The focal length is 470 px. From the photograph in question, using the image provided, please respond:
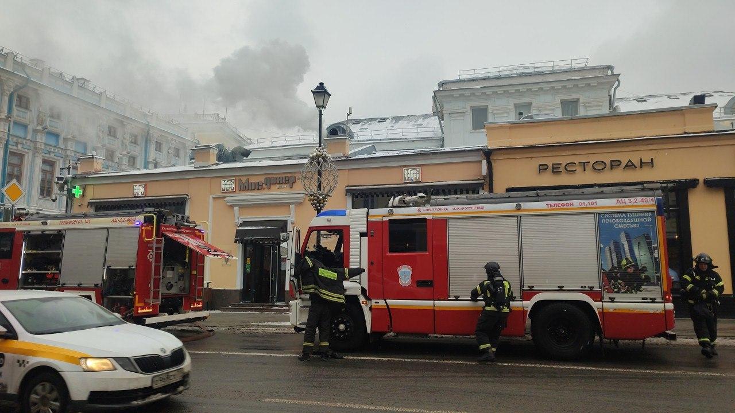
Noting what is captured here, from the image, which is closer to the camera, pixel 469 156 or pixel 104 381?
pixel 104 381

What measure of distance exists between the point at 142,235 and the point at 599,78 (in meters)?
21.2

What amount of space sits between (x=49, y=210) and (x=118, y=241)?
26732 millimetres

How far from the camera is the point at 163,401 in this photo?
222 inches

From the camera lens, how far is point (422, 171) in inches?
628

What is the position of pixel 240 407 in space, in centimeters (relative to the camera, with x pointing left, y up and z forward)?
(145, -229, 538)

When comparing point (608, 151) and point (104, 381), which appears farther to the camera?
point (608, 151)

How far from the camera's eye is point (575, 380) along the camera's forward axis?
6523mm

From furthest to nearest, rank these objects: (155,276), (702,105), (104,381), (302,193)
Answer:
(302,193) > (702,105) > (155,276) > (104,381)

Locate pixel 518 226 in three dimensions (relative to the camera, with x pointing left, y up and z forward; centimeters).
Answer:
(-269, -35, 840)

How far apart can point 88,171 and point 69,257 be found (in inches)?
434

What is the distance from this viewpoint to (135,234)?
1088cm

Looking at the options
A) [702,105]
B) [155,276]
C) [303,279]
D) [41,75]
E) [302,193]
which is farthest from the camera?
[41,75]

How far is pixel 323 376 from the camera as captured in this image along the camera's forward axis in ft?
22.5

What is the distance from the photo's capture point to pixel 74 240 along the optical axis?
11508mm

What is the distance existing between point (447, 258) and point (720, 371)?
14.4ft

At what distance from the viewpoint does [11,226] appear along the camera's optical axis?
40.2 ft

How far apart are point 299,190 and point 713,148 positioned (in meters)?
12.9

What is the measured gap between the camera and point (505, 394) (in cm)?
587

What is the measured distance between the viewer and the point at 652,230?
773 cm

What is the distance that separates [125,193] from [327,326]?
594 inches

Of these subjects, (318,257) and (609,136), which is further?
(609,136)

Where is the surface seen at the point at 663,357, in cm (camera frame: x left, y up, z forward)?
(-514, -262, 821)
